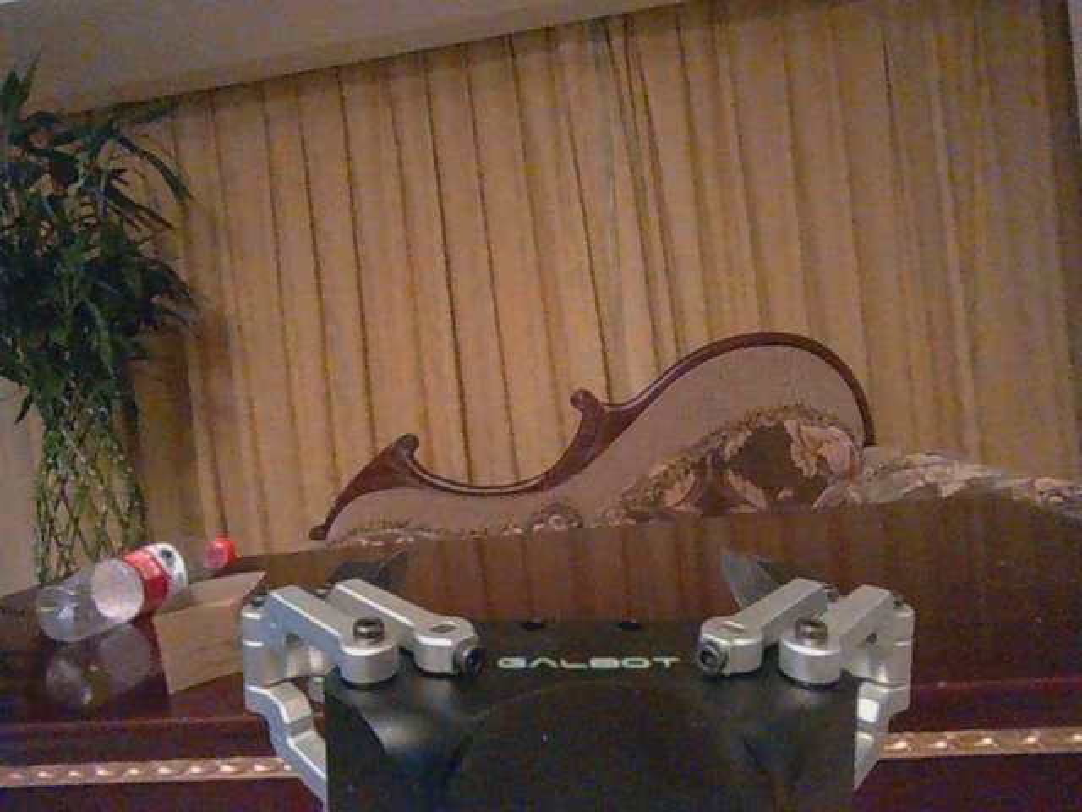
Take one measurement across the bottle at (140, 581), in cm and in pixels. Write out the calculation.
Real size ≈ 20.2 cm
Opposite edges: (40, 621), (233, 544)
Size in pixels = √((233 − 40)² + (621 − 544)²) = 208 px
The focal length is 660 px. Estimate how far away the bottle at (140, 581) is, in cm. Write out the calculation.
Distance from the camera = focal length × real size / size in pixels = 660 × 20.2 / 208 = 64.1 cm
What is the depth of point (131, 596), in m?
0.619
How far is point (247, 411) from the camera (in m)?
2.672
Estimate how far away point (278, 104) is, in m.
2.614
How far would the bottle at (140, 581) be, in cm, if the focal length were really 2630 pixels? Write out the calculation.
Distance from the camera = focal length × real size / size in pixels = 2630 × 20.2 / 208 = 255.4 cm
